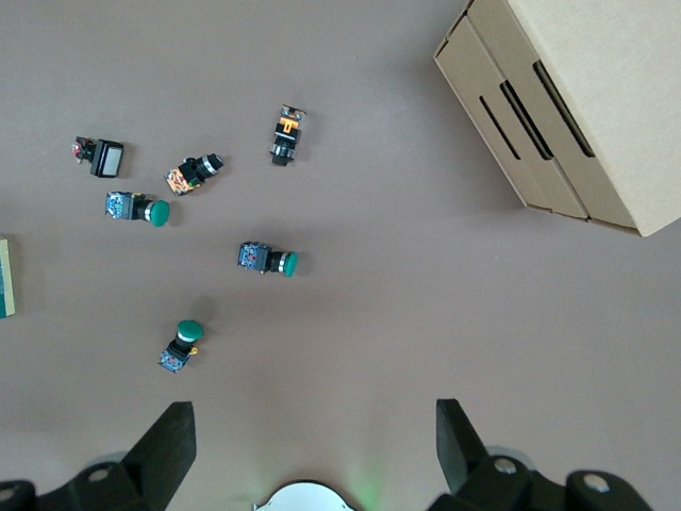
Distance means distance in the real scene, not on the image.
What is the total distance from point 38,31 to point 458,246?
0.648 metres

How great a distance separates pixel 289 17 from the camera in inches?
21.14

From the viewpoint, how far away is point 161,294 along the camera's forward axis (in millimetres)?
629

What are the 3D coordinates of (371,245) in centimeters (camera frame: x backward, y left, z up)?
(-59.8, -4.2, 1.7)

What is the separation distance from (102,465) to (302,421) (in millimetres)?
598

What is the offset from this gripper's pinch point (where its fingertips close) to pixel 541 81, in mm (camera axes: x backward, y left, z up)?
(-166, -171, 202)

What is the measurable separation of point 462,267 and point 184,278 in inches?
16.31

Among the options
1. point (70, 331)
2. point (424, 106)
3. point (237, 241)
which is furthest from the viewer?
point (70, 331)

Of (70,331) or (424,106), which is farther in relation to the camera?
(70,331)

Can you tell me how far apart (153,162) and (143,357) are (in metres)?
0.307

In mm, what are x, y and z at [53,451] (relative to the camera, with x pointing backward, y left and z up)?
(-698, 495, -333)

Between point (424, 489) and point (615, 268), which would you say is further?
point (424, 489)

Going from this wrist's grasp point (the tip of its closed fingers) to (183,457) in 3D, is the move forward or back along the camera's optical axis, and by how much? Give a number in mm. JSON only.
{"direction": "back", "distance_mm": 25}

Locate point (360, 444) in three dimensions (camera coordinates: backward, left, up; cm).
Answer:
(-67.0, -2.8, -30.6)

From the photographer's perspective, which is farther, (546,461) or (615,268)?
(546,461)

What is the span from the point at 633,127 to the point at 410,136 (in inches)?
11.41

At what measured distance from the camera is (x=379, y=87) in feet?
1.807

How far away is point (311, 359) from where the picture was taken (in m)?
0.641

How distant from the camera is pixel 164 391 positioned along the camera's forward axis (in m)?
0.665

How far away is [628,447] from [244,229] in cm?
69.1

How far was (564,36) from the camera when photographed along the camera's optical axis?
0.991 feet

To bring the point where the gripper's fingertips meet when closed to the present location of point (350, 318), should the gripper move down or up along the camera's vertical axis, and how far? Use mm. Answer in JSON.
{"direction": "down", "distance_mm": 33}

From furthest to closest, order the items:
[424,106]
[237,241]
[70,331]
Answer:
[70,331] > [237,241] > [424,106]

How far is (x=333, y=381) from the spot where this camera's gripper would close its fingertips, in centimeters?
50.3

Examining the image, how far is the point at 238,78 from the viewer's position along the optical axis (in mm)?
556

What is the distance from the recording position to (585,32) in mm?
301

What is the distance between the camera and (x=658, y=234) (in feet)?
1.886
